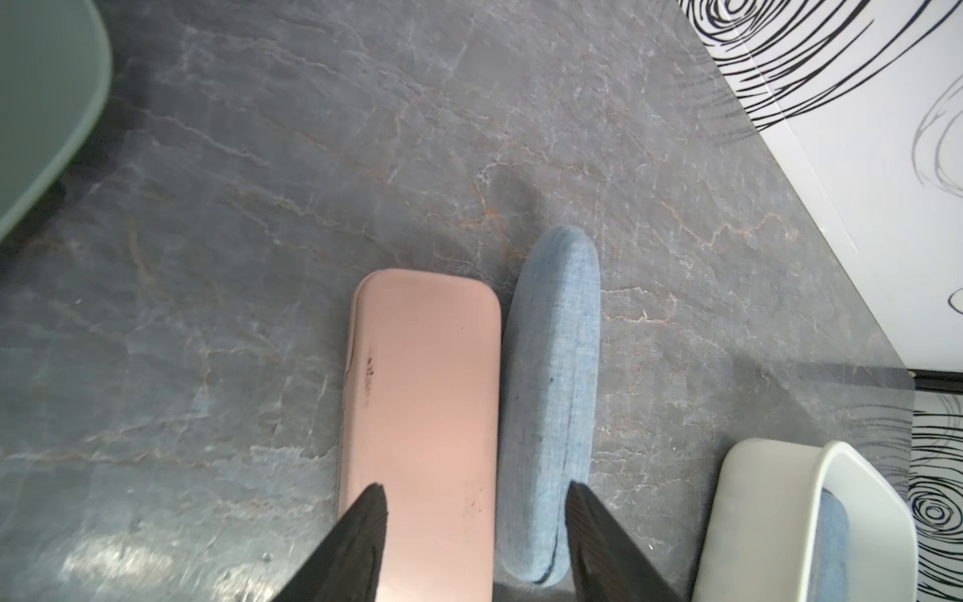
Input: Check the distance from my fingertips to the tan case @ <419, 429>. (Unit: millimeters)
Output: ~58 millimeters
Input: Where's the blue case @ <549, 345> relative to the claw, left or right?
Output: right
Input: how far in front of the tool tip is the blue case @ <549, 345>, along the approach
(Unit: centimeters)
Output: ~6.5 centimeters
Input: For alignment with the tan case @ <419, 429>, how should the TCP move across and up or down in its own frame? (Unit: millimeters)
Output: left 25 millimeters; down 24 millimeters
